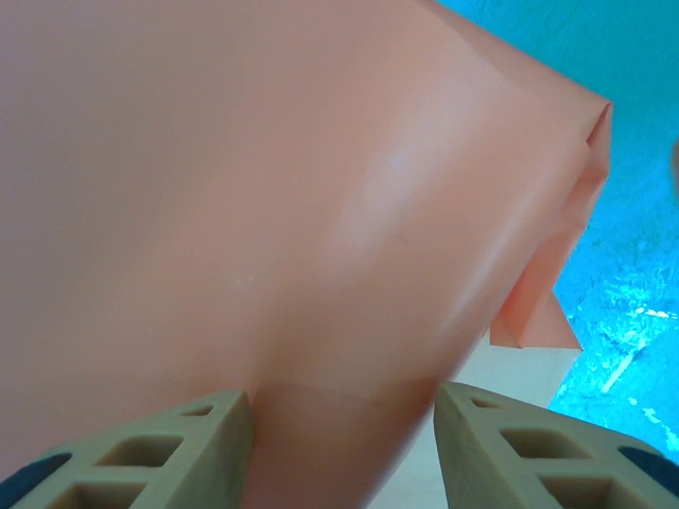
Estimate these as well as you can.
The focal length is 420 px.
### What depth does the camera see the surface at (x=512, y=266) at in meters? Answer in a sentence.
The camera is 0.089 m from the surface at (x=512, y=266).

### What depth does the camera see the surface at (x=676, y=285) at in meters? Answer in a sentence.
That's 0.157 m.

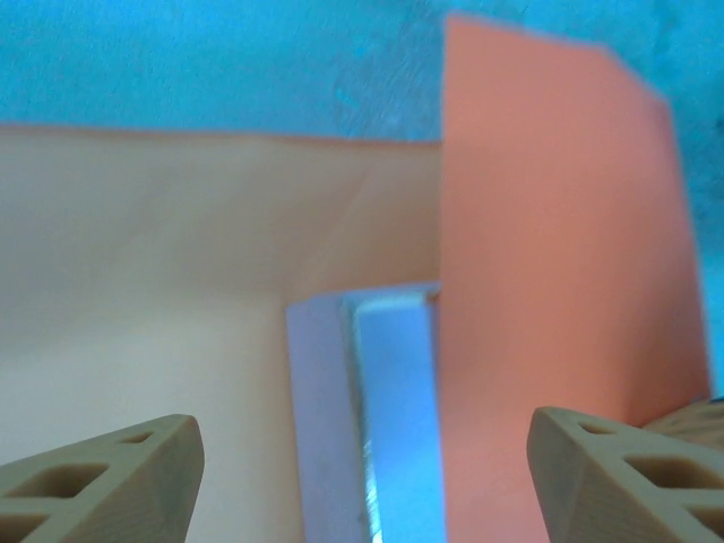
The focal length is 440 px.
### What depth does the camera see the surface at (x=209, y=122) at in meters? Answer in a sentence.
The camera is 0.167 m from the surface at (x=209, y=122).

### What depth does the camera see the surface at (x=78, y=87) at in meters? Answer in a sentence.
That's 0.150 m.

